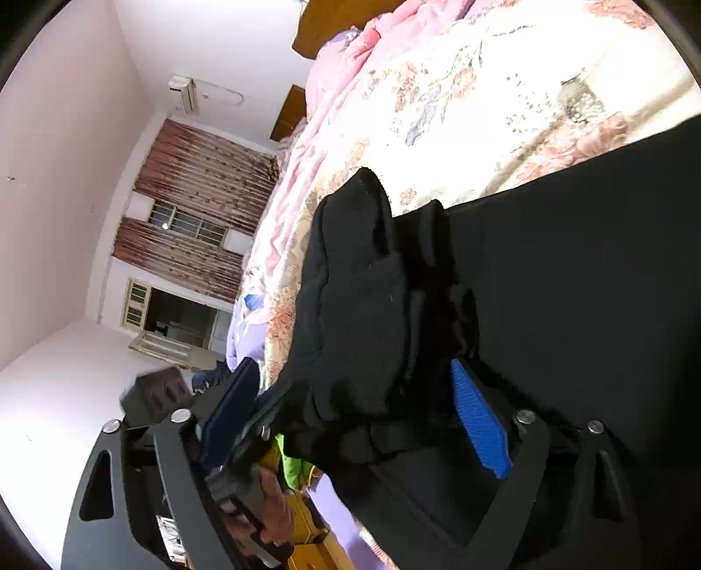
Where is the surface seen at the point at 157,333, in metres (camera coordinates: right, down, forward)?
(-3.006, 0.668, 3.312)

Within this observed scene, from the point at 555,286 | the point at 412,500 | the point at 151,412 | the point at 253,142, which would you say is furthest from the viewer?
the point at 253,142

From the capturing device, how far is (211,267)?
138.00 inches

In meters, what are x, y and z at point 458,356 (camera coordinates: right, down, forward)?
(0.050, 0.031, 0.118)

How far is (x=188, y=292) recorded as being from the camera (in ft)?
11.08

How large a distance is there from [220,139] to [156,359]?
3383 mm

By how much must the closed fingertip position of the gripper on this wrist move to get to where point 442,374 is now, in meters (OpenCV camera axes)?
(0.040, 0.002, -0.016)

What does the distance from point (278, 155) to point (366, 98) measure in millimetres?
3629

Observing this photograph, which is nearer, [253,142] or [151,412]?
[151,412]

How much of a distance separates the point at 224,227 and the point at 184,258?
766mm

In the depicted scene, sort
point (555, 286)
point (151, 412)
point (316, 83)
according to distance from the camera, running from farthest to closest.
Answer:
point (316, 83)
point (151, 412)
point (555, 286)

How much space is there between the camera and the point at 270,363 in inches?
14.61

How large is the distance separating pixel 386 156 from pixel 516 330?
275 mm

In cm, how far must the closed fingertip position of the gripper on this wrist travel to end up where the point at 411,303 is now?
4.2

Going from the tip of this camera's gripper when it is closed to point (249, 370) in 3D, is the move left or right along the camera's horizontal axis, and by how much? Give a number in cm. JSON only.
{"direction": "left", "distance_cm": 4.0}

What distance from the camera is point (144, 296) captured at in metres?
3.14

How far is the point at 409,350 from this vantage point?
108mm

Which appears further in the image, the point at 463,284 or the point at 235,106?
the point at 235,106

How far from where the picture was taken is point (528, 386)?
0.09 meters

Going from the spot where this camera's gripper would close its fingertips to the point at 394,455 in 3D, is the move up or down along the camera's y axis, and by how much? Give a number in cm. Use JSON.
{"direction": "down", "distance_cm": 5.8}

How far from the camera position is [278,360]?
1.209 feet

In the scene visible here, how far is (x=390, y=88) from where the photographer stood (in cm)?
35.1

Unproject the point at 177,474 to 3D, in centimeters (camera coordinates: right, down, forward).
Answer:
(-4.3, 4.5, 4.4)

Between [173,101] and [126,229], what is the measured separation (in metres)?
1.97

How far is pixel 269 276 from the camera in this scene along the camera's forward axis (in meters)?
0.80

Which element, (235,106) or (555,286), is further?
(235,106)
